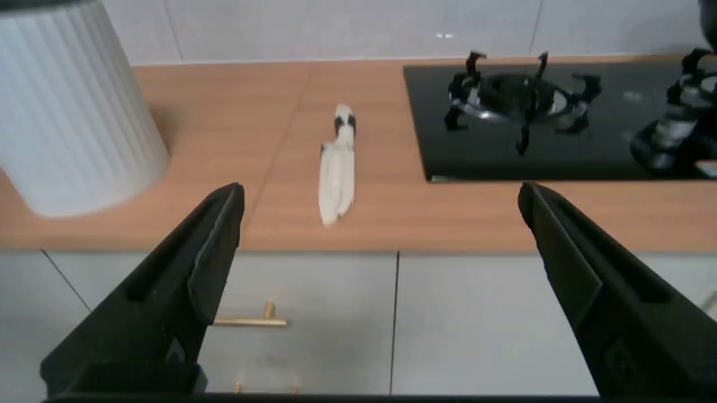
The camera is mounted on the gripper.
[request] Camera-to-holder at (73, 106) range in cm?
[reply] approximately 34.1 centimetres
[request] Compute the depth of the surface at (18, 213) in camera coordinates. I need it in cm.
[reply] approximately 38.6 centimetres
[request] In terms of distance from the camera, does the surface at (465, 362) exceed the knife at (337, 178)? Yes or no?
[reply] yes
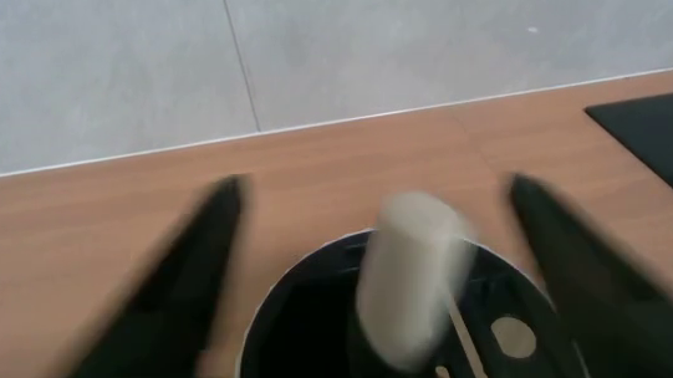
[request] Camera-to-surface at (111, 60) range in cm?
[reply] approximately 55.9 centimetres
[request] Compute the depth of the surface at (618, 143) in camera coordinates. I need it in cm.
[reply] approximately 52.9 centimetres
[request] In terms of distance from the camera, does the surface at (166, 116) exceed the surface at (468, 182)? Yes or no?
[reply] yes
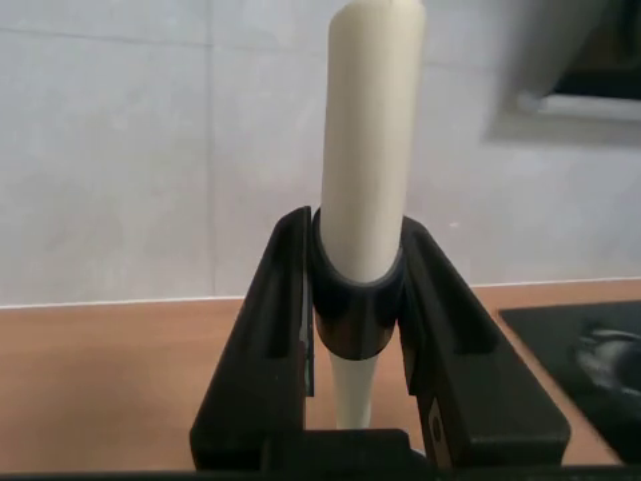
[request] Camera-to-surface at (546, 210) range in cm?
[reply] approximately 83.2 centimetres
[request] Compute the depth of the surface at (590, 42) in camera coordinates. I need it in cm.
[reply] approximately 55.5 centimetres
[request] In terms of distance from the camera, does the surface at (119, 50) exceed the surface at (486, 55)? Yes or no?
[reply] no
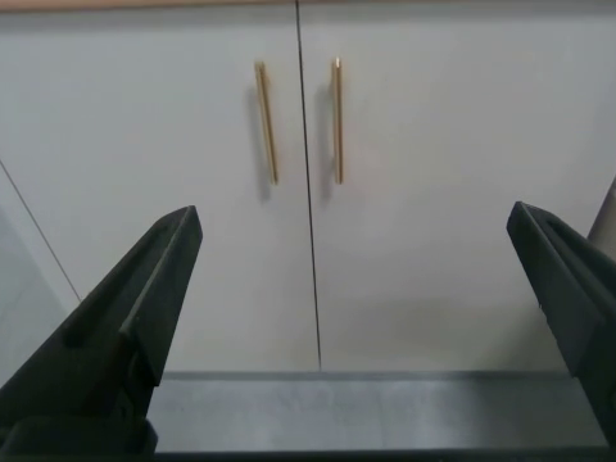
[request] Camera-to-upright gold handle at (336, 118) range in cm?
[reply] approximately 47.1 centimetres
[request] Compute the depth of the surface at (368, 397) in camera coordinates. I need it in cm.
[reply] approximately 90.0 centimetres
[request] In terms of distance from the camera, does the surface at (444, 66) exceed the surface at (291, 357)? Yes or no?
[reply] no
